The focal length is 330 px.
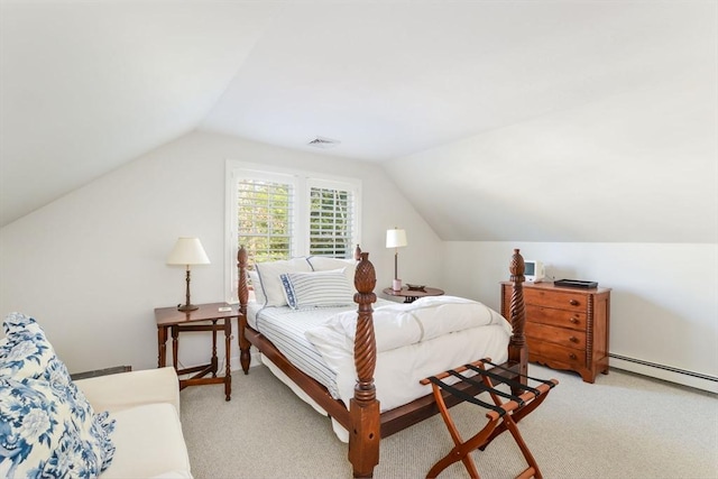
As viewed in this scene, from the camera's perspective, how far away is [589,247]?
12.1ft

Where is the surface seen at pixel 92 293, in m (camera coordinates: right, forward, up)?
(-2.17, 2.71, -0.44)

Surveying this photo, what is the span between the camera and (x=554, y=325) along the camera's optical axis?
11.1ft

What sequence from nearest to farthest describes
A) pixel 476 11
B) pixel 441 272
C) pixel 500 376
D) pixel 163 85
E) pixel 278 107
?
pixel 476 11
pixel 163 85
pixel 500 376
pixel 278 107
pixel 441 272

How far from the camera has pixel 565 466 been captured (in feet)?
6.35

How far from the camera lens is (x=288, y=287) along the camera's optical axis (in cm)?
300

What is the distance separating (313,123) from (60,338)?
266cm

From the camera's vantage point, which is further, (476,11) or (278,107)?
(278,107)

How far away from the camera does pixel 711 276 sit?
2918 millimetres

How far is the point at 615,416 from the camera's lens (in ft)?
8.19

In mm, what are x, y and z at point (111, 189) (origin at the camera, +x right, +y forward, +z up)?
(-2085, 2799, 426)

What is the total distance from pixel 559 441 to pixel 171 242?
3415 mm

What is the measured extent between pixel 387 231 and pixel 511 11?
2918 millimetres

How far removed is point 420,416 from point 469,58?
2.02 m

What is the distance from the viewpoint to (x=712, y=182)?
2.46 m

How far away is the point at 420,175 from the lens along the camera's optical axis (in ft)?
13.9

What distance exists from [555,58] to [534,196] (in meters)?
1.90

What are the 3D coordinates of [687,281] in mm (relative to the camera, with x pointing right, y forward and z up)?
(3005, 3041, -380)

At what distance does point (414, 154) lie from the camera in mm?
3982

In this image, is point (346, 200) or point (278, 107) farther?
point (346, 200)

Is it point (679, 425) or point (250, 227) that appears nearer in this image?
point (679, 425)

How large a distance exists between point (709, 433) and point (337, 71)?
11.4 feet

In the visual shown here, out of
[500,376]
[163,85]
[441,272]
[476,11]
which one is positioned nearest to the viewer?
[476,11]
